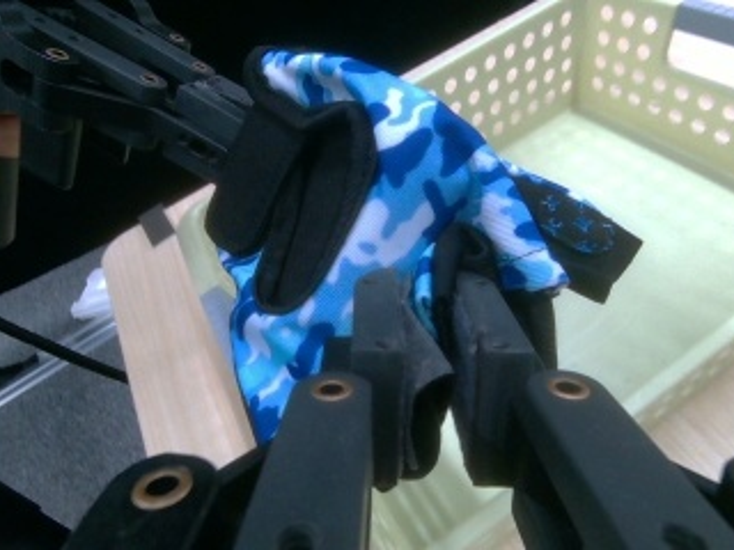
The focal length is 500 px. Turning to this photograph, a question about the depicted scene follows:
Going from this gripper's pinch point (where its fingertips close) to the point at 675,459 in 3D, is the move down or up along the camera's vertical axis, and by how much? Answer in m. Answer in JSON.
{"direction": "down", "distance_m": 0.071}

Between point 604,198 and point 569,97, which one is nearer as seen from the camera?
point 604,198

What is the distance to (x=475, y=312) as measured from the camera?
76 millimetres

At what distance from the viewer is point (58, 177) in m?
0.165

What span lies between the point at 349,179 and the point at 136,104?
0.069 m

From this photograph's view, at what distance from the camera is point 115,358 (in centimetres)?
122.3

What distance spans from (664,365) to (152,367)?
29.1 cm

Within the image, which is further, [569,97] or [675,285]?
[569,97]

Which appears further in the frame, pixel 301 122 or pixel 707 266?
pixel 707 266

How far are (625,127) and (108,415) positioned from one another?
1.178 meters

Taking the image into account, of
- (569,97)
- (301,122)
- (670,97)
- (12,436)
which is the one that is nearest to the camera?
(301,122)

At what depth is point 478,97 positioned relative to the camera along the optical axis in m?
0.315

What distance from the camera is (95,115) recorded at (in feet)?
0.450

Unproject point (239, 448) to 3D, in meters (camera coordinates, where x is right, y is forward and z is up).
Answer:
(-0.068, 0.268, -0.093)

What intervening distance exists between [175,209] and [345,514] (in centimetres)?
41.5

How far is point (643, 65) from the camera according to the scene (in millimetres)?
299

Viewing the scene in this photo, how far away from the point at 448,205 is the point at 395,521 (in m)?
0.170

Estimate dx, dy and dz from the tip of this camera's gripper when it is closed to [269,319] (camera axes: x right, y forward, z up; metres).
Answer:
(-0.035, 0.014, -0.005)

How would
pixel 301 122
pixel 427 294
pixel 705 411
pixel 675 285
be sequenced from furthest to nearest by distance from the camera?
pixel 675 285, pixel 705 411, pixel 301 122, pixel 427 294

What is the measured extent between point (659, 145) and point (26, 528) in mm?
598

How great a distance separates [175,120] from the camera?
14.8 centimetres

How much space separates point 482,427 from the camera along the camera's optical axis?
0.230 feet

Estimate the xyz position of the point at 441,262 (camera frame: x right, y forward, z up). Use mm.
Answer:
(15, 99, 3)

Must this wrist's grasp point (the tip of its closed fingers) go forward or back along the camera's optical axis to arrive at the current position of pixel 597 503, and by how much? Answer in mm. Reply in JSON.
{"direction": "back", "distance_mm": 66}

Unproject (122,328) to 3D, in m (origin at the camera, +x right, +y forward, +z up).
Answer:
(-0.171, 0.350, -0.038)

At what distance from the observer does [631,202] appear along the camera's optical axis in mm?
292

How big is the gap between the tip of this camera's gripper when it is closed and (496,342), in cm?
4.5
